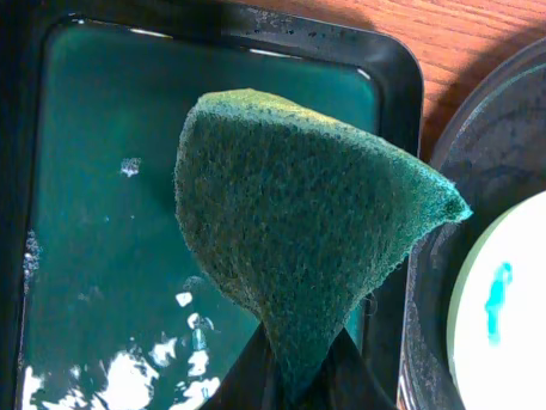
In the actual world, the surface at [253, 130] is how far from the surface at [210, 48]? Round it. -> 0.14 m
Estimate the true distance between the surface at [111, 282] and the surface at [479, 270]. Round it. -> 0.21 m
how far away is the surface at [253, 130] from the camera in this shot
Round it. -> 0.08 m
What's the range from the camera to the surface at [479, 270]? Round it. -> 0.24 m
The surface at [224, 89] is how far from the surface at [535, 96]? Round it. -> 0.21 m
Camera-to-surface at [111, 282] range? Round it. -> 0.20 m
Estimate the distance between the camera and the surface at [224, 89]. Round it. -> 0.21 m
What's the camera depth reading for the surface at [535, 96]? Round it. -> 0.25 m
